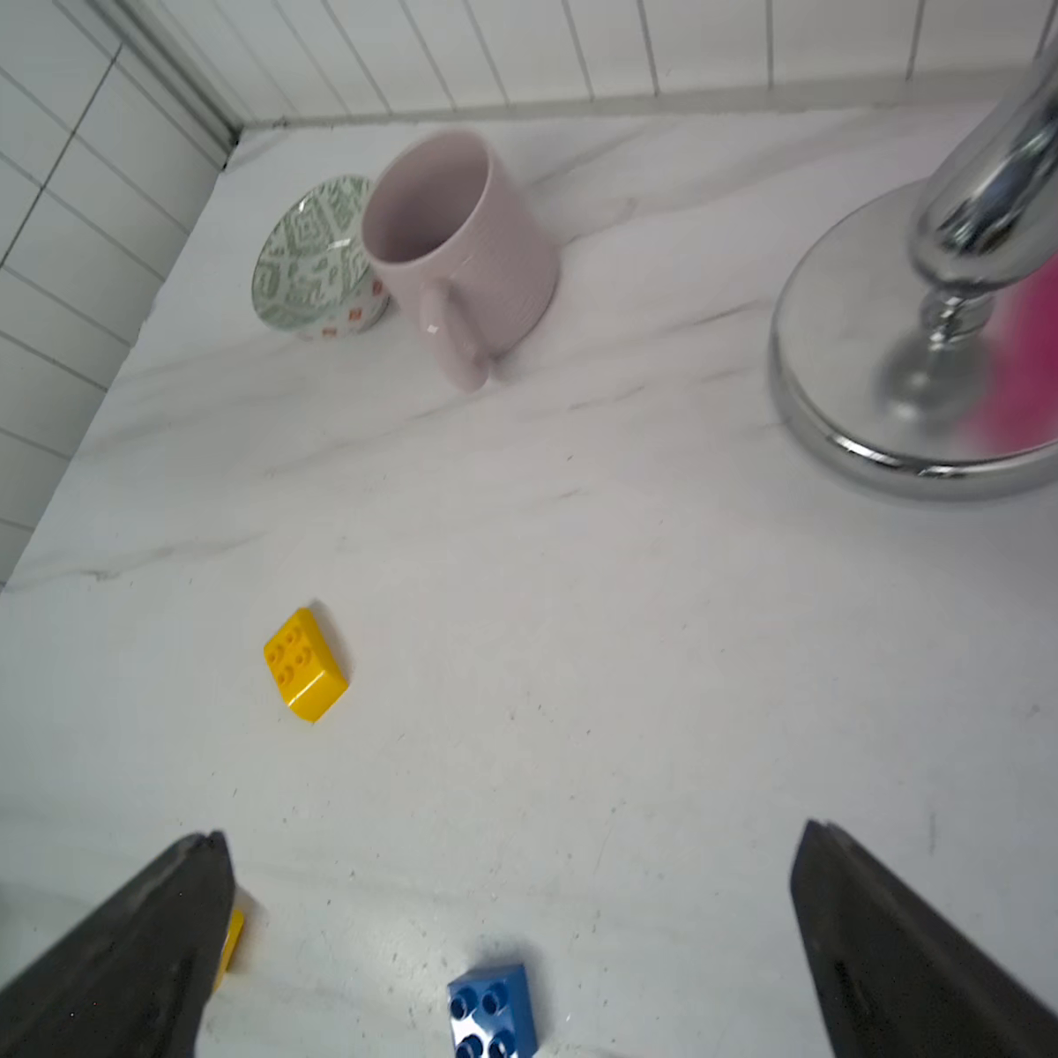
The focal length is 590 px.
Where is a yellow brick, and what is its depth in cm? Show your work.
Pixel: (311, 681)
Opposite edges: (282, 627), (325, 711)
Size in pixels = √((325 - 282)² + (711 - 627)²) = 94 px
True size ≈ 5.5 cm
Distance = focal length · true size / size in pixels = 590 · 5.5 / 94 = 34.5 cm
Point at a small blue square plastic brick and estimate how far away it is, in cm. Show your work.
Pixel: (481, 1008)
Opposite edges: (451, 1020), (531, 1009)
Size in pixels = √((531 - 451)² + (1020 - 1009)²) = 81 px
True size ≈ 3.5 cm
Distance = focal length · true size / size in pixels = 590 · 3.5 / 81 = 25.5 cm
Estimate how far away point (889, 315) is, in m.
0.274
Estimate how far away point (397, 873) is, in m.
0.314
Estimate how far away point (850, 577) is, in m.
0.268
